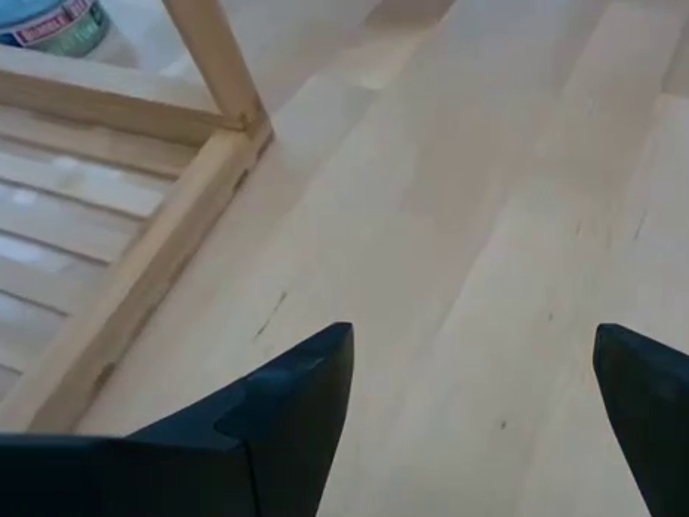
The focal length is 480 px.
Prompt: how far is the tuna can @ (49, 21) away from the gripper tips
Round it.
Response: 33 centimeters

